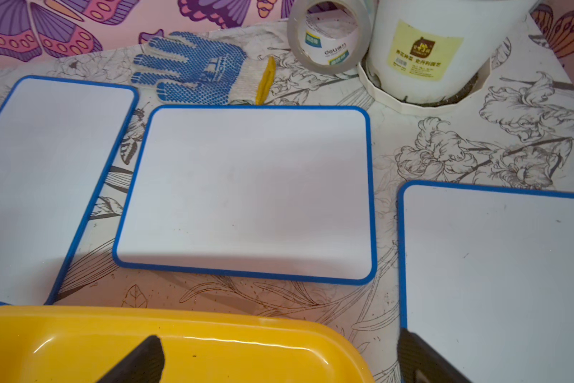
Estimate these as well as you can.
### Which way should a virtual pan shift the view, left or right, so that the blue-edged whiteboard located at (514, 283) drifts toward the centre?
right

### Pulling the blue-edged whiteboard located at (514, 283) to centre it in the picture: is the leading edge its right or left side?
left

